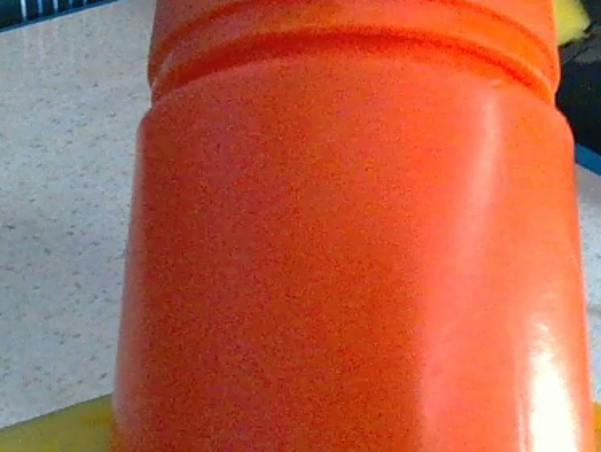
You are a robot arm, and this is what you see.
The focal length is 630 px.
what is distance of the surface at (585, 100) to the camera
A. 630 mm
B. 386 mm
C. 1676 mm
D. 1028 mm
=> A
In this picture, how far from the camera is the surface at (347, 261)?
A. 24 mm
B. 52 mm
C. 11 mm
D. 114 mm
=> B
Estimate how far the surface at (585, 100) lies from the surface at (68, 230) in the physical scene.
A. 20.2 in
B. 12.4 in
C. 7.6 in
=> A
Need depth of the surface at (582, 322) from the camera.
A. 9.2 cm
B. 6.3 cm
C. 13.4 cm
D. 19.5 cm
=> B
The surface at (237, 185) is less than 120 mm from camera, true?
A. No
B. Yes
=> B
